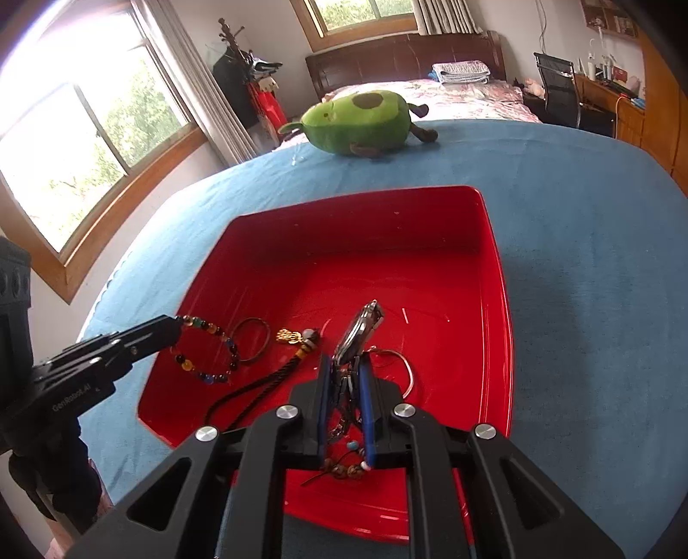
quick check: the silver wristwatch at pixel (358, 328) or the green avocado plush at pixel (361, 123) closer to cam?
the silver wristwatch

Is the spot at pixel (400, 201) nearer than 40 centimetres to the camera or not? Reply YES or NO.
YES

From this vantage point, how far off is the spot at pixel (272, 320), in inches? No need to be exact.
10 inches

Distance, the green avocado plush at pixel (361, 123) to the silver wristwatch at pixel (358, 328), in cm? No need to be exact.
35 centimetres

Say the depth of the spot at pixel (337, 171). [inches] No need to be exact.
15 inches

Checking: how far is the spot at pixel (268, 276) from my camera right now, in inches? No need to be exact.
11 inches

